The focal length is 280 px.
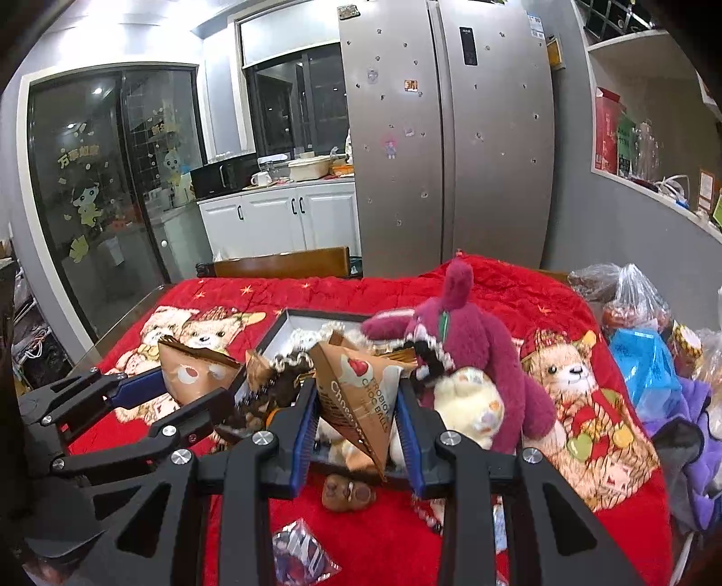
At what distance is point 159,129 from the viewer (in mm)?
1341

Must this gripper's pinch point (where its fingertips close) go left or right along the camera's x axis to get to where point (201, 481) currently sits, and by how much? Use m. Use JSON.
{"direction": "left", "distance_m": 0.044}

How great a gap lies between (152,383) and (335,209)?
64.98 inches

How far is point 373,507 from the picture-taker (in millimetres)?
203

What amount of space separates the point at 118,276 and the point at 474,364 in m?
2.075

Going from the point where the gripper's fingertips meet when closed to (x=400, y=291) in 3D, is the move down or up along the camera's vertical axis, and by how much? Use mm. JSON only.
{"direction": "up", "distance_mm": 71}

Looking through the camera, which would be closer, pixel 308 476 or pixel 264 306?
pixel 308 476

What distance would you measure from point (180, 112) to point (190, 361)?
99.29 inches

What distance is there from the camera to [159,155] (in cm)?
141.5

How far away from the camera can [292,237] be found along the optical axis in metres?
1.826

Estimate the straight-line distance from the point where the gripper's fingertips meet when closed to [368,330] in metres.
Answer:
0.193

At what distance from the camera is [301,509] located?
20.5cm

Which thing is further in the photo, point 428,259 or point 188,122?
point 188,122

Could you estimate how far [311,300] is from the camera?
49.0 centimetres

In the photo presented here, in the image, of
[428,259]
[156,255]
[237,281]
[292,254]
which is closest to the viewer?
[237,281]

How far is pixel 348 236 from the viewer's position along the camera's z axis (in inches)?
68.71

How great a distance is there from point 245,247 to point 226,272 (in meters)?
1.385

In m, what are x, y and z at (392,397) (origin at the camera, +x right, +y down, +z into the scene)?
(0.015, 0.034, 0.105)

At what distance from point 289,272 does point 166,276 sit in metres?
1.646

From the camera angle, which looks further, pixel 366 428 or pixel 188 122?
pixel 188 122

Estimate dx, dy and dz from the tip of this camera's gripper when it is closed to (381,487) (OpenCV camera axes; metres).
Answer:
(0.023, 0.125, 0.087)

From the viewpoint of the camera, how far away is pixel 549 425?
0.207 meters

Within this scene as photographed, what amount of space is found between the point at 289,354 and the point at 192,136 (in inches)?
97.74

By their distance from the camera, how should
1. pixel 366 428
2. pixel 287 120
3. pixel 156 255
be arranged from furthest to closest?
pixel 287 120, pixel 156 255, pixel 366 428

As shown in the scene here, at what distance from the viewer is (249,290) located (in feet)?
1.769

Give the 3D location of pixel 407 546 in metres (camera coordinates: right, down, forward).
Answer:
(0.044, 0.198, 0.167)

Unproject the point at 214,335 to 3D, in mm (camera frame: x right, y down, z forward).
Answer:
(-243, 41, 432)
